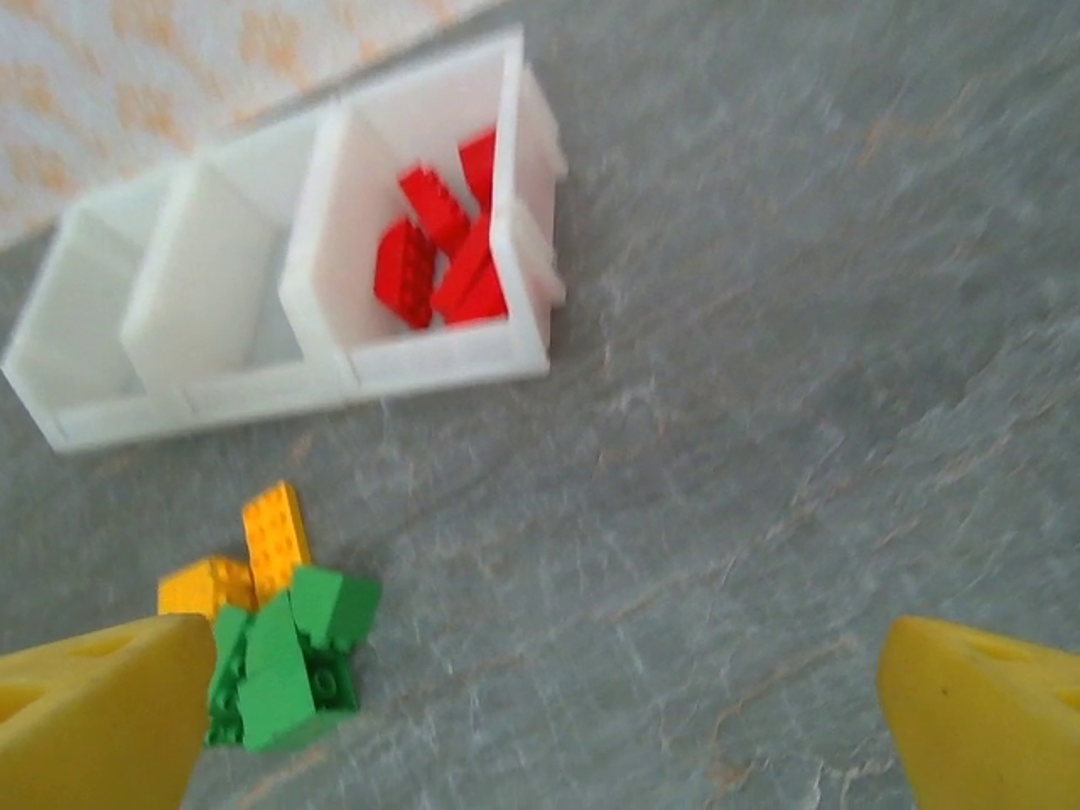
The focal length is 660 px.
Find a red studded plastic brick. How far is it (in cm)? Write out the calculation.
Location: (444, 220)
Opposite edges: (419, 220), (453, 197)
Size in pixels = sqrt((453 - 419)^2 + (220 - 197)^2) = 41 px
True size ≈ 2.4 cm
Distance from the camera = focal length * true size / size in pixels = 660 * 2.4 / 41 = 38.6 cm
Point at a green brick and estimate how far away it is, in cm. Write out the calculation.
Location: (334, 606)
Opposite edges: (292, 602), (372, 621)
Size in pixels = sqrt((372 - 292)^2 + (621 - 602)^2) = 82 px
True size ≈ 3.9 cm
Distance from the camera = focal length * true size / size in pixels = 660 * 3.9 / 82 = 31.4 cm
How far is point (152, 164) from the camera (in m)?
0.639
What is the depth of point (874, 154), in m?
0.325
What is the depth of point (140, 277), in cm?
39.4
